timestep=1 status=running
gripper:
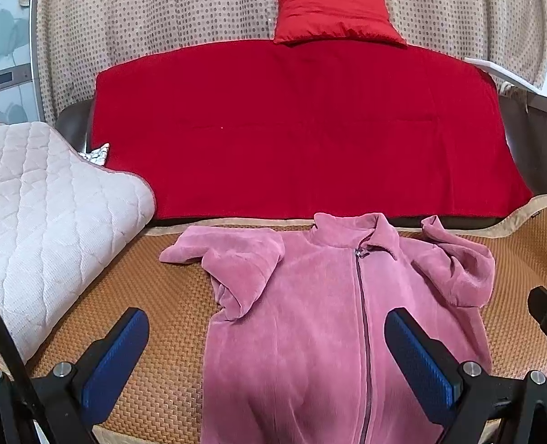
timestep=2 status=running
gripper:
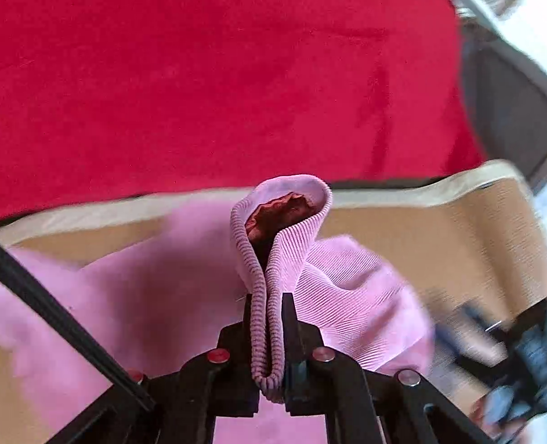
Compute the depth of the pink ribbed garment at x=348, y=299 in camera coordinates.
It's roughly 250 millimeters from the lens.
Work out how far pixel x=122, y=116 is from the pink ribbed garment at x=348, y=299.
Around 370 millimeters, point to point.
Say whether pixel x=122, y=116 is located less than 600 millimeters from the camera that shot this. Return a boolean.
True
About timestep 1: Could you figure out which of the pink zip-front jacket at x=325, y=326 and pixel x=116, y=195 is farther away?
Pixel x=116, y=195, by depth.
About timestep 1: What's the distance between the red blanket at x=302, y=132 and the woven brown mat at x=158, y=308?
675 millimeters
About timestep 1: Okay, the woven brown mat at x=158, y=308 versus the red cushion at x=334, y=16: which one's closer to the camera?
The woven brown mat is nearer.
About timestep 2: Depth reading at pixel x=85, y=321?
Its depth is about 205 millimeters.
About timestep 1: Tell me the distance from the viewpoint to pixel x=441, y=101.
Around 840 millimeters.
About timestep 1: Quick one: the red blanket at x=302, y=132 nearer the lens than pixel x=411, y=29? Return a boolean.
True
